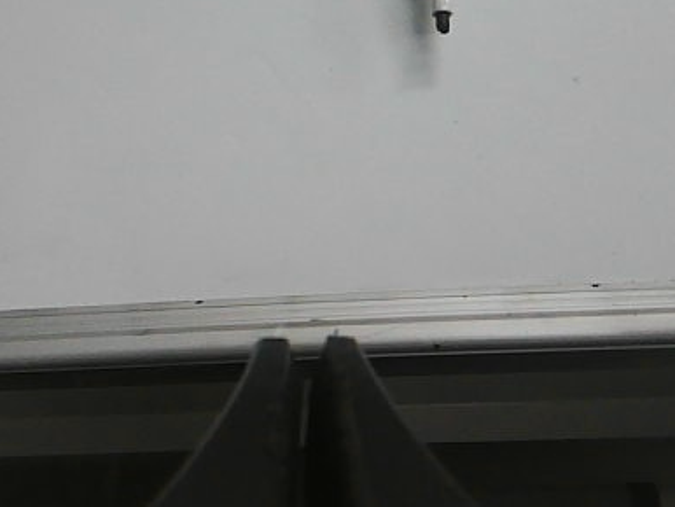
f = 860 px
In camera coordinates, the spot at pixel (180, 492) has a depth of 79 millimeters.
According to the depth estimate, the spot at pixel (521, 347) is 300 millimeters from the camera.
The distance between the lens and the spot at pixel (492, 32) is 317 millimeters.
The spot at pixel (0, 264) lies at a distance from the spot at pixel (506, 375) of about 183 millimeters.
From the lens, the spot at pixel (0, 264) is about 309 millimeters away.
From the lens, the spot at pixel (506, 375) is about 310 millimeters away.
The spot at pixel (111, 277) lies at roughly 308 millimeters from the camera.
